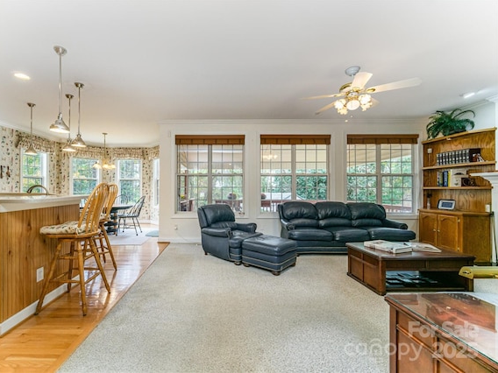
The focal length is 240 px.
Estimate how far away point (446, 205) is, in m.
4.56
